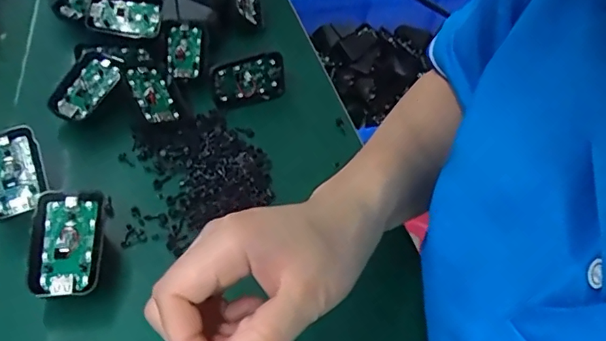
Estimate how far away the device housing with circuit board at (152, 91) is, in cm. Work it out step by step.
Edge pixels: (145, 66), (159, 122)
Physical span: about 5.0 cm
Span in the image = sqrt((159 - 145)^2 + (122 - 66)^2) = 58 px
Focal length: about 510 px
Distance from the camera = focal length * physical span / span in the image = 510 * 5.0 / 58 = 44.0 cm
